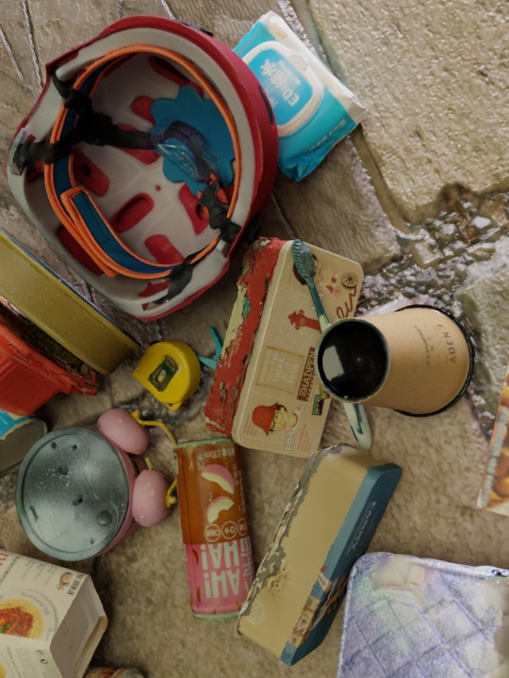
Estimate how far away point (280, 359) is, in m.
0.68
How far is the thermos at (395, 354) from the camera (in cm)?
66.4
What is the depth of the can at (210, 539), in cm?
73.1
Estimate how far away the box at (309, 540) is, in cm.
68.8
